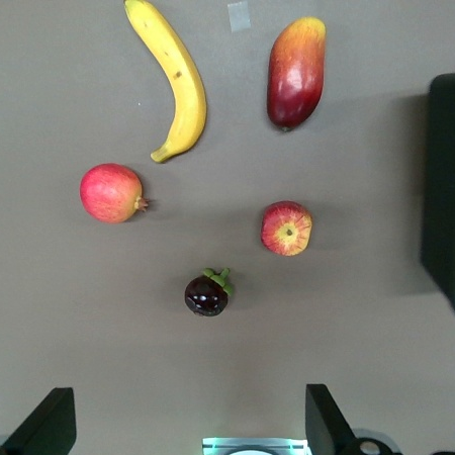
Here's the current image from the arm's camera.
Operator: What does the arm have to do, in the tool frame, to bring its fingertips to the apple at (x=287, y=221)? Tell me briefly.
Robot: Go 3.8 inches right, 2.6 inches up and 12.8 inches forward.
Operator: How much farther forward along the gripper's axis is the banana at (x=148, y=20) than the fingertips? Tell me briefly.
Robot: Approximately 12.1 inches.
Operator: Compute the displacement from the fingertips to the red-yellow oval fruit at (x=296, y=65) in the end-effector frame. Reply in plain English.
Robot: 3.8 inches right, 9.3 inches up and 11.2 inches forward to reach the red-yellow oval fruit at (x=296, y=65).
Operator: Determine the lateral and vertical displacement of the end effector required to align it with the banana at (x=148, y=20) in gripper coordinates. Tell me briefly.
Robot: The gripper should go 2.7 inches left and 11.6 inches up.
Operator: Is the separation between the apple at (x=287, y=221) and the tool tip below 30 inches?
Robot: Yes.
